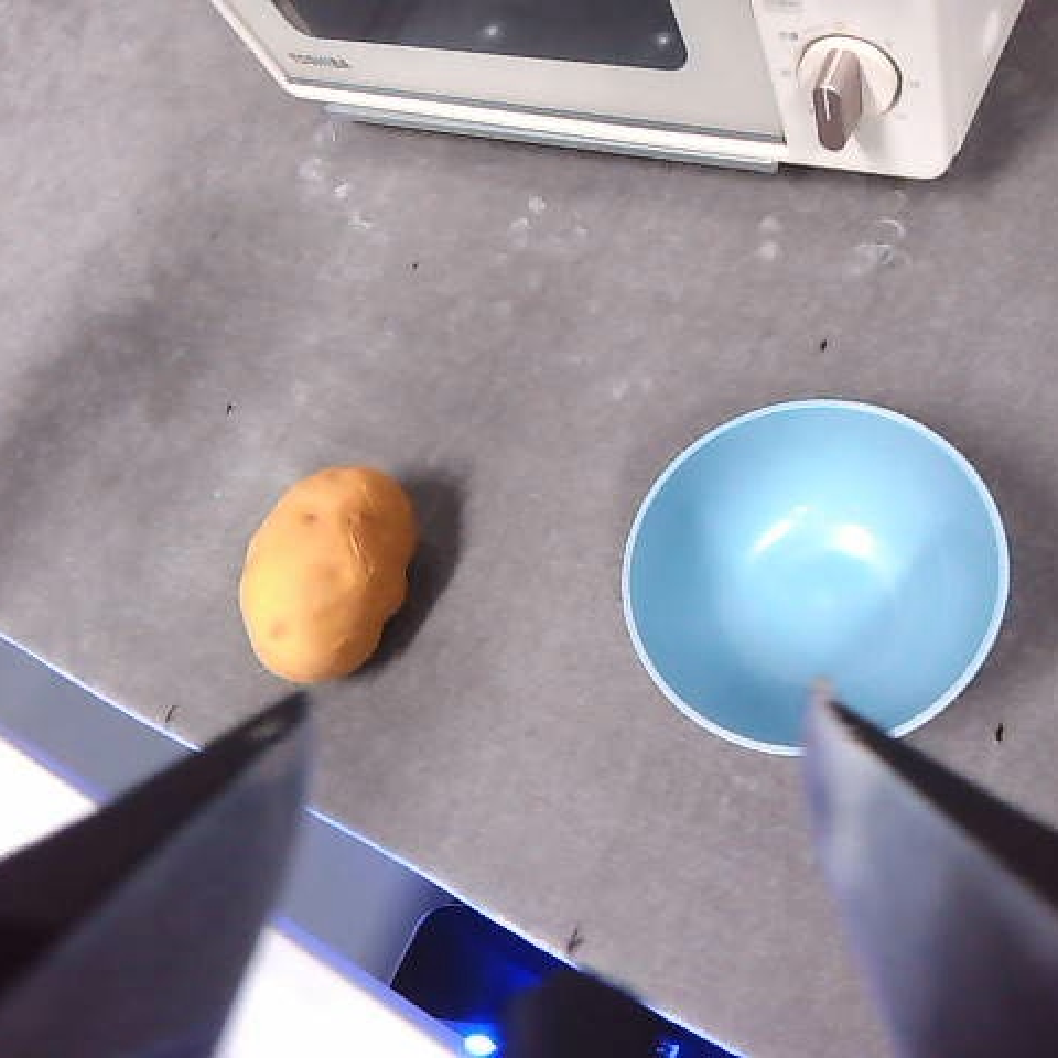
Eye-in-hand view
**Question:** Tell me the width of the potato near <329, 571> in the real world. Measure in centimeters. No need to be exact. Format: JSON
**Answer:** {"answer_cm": 7}

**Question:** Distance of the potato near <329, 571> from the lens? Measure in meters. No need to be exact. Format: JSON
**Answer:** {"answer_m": 0.39}

